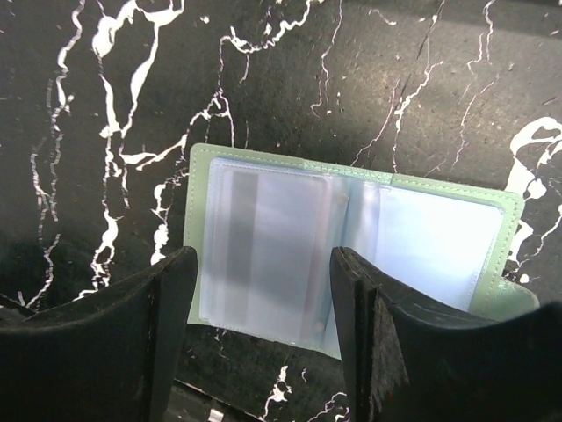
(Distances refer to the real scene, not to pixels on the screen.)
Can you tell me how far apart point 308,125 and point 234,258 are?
0.266ft

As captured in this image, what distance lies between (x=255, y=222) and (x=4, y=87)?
0.168 meters

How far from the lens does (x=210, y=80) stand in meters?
0.174

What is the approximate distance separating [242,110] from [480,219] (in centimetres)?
12.4

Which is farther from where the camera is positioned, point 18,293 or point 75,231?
point 18,293

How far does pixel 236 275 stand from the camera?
0.191m

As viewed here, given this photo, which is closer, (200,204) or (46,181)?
(200,204)

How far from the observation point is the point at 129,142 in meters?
0.191

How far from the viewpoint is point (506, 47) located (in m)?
0.145

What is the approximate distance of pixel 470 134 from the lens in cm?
15.6

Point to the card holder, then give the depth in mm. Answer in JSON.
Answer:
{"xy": [272, 246], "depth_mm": 187}

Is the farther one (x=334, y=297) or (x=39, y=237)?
(x=39, y=237)

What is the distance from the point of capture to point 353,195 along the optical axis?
169 mm

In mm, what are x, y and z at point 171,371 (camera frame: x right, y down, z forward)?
(-36, 52, 113)

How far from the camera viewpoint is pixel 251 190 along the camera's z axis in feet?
0.589

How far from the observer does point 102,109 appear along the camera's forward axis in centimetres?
19.0

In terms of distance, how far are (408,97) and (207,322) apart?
16.1 cm

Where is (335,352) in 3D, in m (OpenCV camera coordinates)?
(0.030, 0.076, 0.188)
